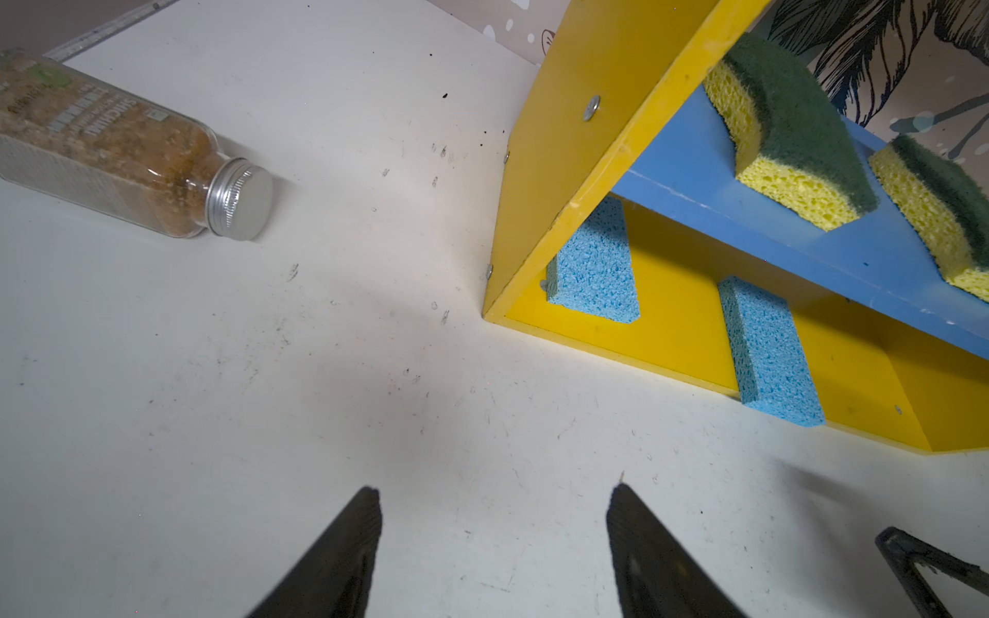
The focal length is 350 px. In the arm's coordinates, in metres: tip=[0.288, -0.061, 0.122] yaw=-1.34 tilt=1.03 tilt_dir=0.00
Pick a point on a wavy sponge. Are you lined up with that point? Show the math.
Wavy sponge: pixel (798, 161)
Where the gripper would land, going straight down: (411, 510)
Error right in the picture: about 0.128 m
Error up in the picture: about 0.124 m
Picture right, in the arm's axes = (cos(yaw), sin(yaw)) = (cos(-1.34), sin(-1.34)) = (0.229, -0.973)
Picture up, in the arm's axes = (-sin(yaw), cos(yaw)) = (0.973, 0.229)
Move = error right * picture right + error up * picture up = 0.128 * (0.229, -0.973) + 0.124 * (0.973, 0.229) = (0.150, -0.096) m
Target = tip + move = (0.288, -0.061) + (0.150, -0.096) = (0.438, -0.157) m
Length of the move = sqrt(0.150^2 + (-0.096)^2) = 0.178 m
Lined up (within 0.02 m)? 0.178 >= 0.02, so no
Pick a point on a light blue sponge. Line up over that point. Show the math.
Light blue sponge: pixel (778, 389)
Where the gripper would land, going straight down: (411, 510)
Error right in the picture: about 0.294 m
Error up in the picture: about 0.082 m
Picture right, in the arm's axes = (cos(yaw), sin(yaw)) = (cos(-1.34), sin(-1.34)) = (0.229, -0.973)
Picture up, in the arm's axes = (-sin(yaw), cos(yaw)) = (0.973, 0.229)
Move = error right * picture right + error up * picture up = 0.294 * (0.229, -0.973) + 0.082 * (0.973, 0.229) = (0.147, -0.267) m
Target = tip + move = (0.288, -0.061) + (0.147, -0.267) = (0.435, -0.328) m
Length of the move = sqrt(0.147^2 + (-0.267)^2) = 0.305 m
Lined up to begin with (within 0.02 m)? 0.305 >= 0.02, so no
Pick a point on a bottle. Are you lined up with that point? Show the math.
Bottle: pixel (94, 147)
Where the gripper would land, going straight down: (411, 510)
Error right in the picture: about -0.170 m
Error up in the picture: about 0.137 m
Picture right, in the arm's axes = (cos(yaw), sin(yaw)) = (cos(-1.34), sin(-1.34)) = (0.229, -0.973)
Picture up, in the arm's axes = (-sin(yaw), cos(yaw)) = (0.973, 0.229)
Move = error right * picture right + error up * picture up = -0.170 * (0.229, -0.973) + 0.137 * (0.973, 0.229) = (0.094, 0.197) m
Target = tip + move = (0.288, -0.061) + (0.094, 0.197) = (0.382, 0.136) m
Length of the move = sqrt(0.094^2 + 0.197^2) = 0.218 m
Lined up (within 0.02 m)? 0.218 >= 0.02, so no
